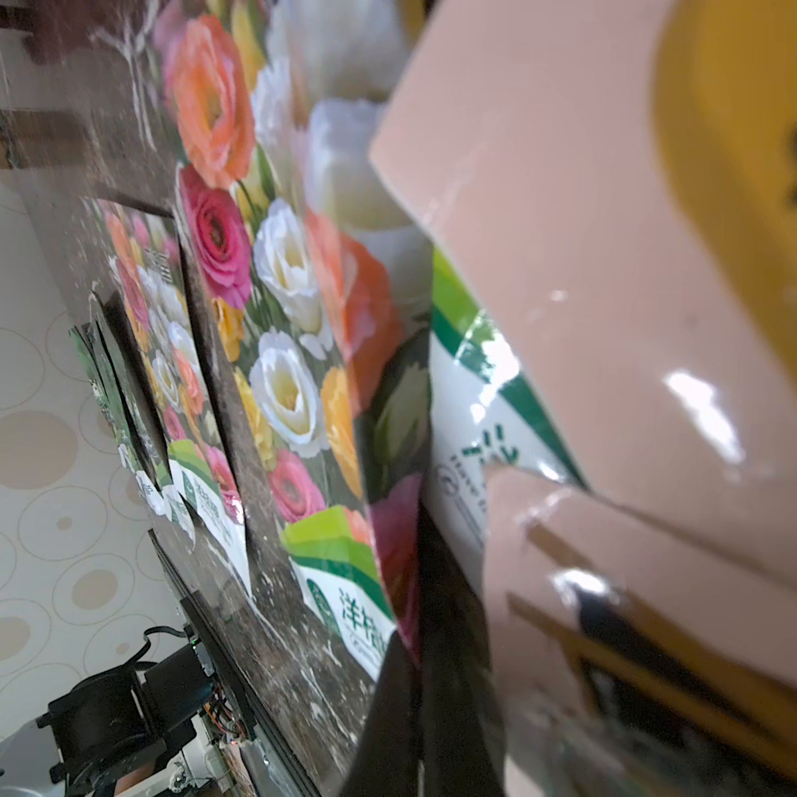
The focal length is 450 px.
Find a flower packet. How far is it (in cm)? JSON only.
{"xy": [146, 267], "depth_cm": 19.0}
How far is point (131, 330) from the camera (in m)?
0.274
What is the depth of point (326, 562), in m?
0.138
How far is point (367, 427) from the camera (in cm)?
7.3
